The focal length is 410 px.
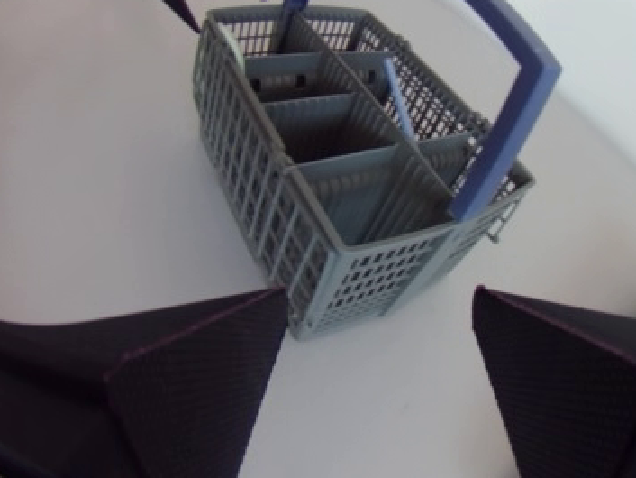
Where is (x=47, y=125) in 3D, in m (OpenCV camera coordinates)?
(-0.259, -0.094, 0.314)

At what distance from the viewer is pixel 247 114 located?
0.216 metres

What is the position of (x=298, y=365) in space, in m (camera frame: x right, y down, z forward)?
(-0.014, 0.081, 0.256)

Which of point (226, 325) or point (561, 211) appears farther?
point (561, 211)

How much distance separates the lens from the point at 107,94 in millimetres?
354

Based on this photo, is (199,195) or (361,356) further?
(199,195)

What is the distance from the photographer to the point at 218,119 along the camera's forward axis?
0.860ft

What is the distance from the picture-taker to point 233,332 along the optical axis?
0.086m

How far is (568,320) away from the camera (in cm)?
6.6

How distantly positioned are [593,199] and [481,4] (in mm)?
427

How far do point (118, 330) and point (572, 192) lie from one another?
52.6 cm

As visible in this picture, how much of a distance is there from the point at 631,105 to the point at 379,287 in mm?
633

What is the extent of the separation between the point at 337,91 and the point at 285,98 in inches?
1.65

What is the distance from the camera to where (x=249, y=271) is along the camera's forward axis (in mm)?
288

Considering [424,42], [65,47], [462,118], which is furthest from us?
[424,42]

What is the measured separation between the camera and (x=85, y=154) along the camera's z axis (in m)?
0.308

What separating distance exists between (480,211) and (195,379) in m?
0.172

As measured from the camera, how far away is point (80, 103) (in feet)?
1.111

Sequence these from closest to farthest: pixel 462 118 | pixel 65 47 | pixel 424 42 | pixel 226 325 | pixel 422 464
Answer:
pixel 226 325, pixel 422 464, pixel 462 118, pixel 65 47, pixel 424 42

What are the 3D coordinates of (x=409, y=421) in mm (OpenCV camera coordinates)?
(56, 122, 247)

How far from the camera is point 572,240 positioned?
1.273ft

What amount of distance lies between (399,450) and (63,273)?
251 millimetres

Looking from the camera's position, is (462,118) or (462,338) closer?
(462,118)
